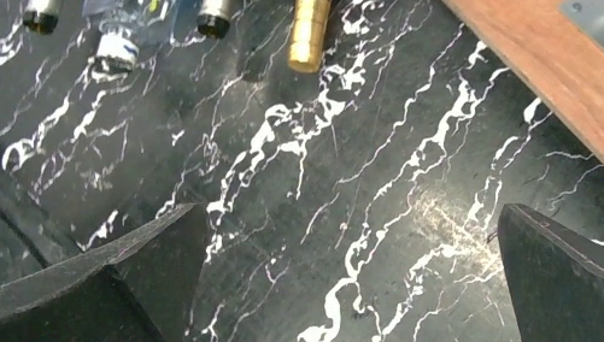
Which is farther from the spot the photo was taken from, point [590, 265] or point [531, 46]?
Given point [590, 265] and point [531, 46], the farther one from the lens is point [531, 46].
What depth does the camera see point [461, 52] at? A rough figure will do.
From the viewpoint of this photo, point [461, 52] is 18 inches away.
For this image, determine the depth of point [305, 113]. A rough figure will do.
Point [305, 113] is at a depth of 19 inches.
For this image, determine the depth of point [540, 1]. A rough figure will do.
Seen from the camera, point [540, 1] lies at a depth of 17 inches.
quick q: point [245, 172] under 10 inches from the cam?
no
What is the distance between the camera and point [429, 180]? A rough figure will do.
Measured from the camera, point [429, 180] is 17 inches away.
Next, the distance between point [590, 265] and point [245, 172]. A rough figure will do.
The segment joining point [590, 265] and point [245, 172] has a length of 16 inches.
